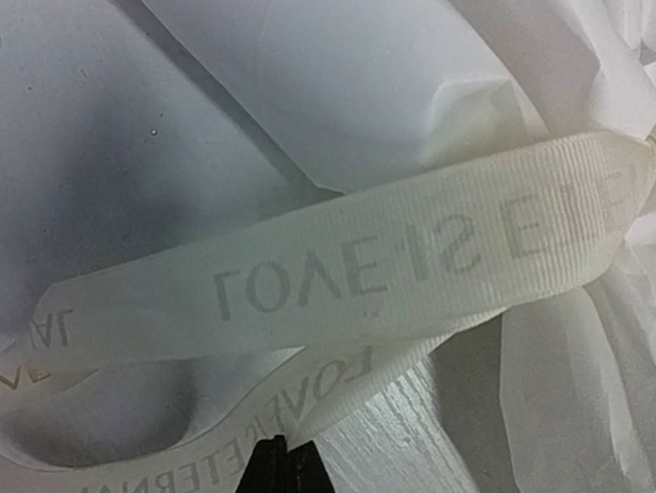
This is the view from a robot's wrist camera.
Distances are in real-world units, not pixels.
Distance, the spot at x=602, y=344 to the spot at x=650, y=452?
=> 0.028 metres
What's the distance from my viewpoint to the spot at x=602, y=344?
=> 0.084 metres
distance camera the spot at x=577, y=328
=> 0.087 metres
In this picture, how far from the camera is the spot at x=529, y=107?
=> 0.073 metres
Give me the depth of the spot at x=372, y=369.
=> 0.087 metres
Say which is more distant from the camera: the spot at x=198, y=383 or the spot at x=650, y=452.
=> The spot at x=198, y=383
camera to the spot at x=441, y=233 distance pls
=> 0.076 metres
